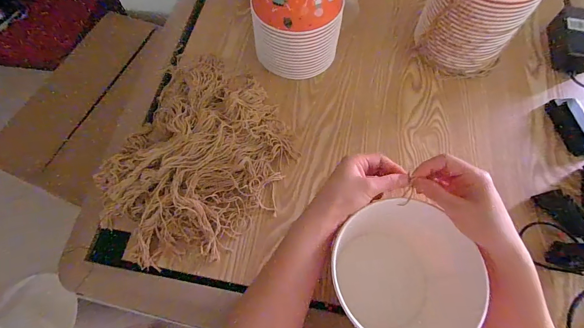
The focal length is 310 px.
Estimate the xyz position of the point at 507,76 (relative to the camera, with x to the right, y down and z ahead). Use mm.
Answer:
(417, -171, 621)

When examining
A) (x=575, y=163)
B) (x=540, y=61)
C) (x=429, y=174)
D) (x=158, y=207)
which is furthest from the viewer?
(x=540, y=61)

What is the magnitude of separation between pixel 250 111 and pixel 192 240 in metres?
0.23

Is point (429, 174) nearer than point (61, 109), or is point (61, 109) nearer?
point (429, 174)

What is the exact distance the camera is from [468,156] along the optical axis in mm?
555

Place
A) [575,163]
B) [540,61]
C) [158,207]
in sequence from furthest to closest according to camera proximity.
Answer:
[540,61]
[575,163]
[158,207]

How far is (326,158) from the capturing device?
549mm

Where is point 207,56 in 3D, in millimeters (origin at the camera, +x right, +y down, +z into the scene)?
(-173, -217, 621)

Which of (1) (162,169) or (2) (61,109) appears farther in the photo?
(2) (61,109)

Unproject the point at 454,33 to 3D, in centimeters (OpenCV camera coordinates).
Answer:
(28.3, -22.9, 55.4)

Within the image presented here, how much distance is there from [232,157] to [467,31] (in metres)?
0.45

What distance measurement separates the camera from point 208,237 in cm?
47.5

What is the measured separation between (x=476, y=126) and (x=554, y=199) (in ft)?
0.52

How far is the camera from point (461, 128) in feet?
1.88

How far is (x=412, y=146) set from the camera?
56.0 centimetres

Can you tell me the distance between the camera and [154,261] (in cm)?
47.2

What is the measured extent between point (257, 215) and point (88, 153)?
1.231 feet

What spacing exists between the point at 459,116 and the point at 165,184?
1.718ft

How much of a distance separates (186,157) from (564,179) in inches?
24.01

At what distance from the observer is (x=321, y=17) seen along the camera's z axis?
0.49 meters

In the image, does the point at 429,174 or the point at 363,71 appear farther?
the point at 363,71

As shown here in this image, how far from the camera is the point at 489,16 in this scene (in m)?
0.51

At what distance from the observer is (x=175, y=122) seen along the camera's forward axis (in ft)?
1.65
